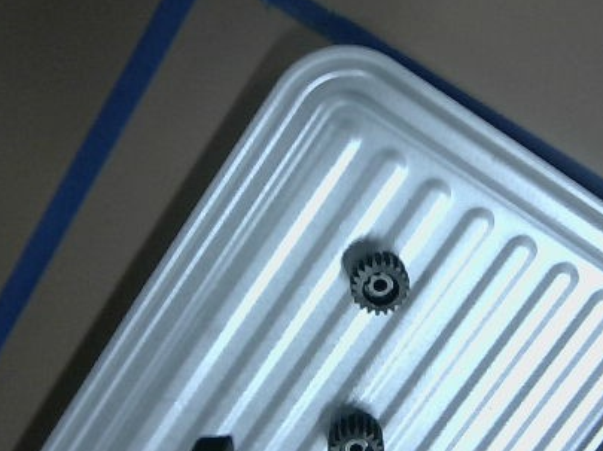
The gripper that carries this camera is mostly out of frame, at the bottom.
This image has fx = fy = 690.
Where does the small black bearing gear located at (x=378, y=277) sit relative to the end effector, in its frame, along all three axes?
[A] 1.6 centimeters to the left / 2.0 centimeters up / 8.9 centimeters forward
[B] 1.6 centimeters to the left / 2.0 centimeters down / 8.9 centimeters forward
A
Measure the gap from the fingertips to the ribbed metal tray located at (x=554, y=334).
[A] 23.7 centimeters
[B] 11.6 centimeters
B
